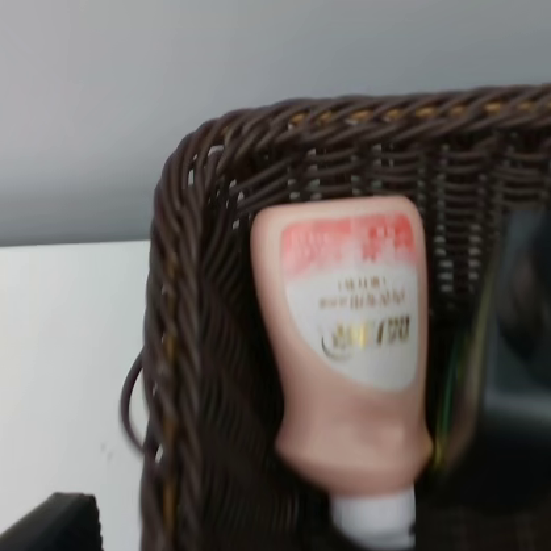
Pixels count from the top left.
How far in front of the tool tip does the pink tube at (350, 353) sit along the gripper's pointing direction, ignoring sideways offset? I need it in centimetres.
11.6 centimeters
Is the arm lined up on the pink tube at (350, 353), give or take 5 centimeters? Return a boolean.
true
